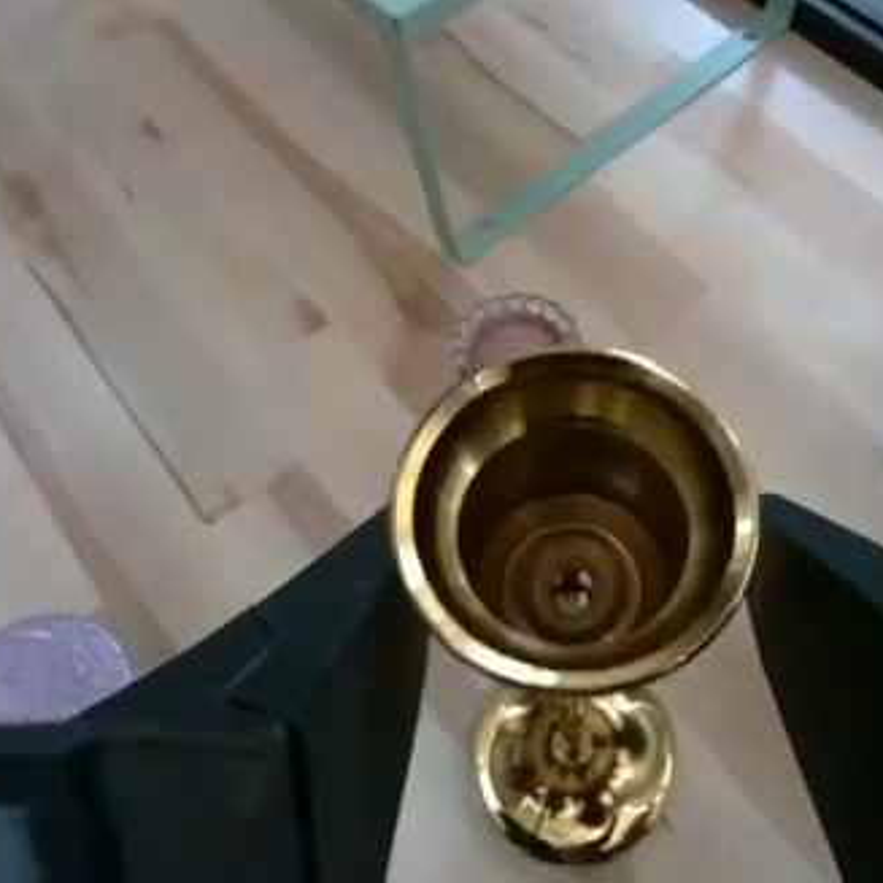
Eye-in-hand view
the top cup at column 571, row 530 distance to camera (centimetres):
11
